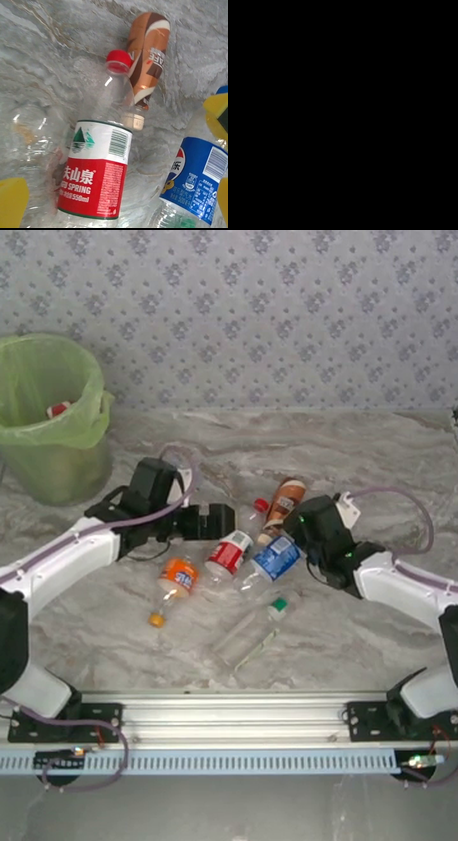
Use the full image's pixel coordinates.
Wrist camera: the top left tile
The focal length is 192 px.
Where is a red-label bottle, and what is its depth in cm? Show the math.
Position in the image: (94, 170)
Opposite edges: (86, 217), (103, 122)
Size in the image = sqrt((103 - 86)^2 + (217 - 122)^2) = 97 px
Physical size ≈ 9.0 cm
Distance from the camera = focal length * physical size / size in the image = 192 * 9.0 / 97 = 17.8 cm
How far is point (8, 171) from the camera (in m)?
0.19
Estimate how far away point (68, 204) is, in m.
0.18
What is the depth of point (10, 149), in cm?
19.7
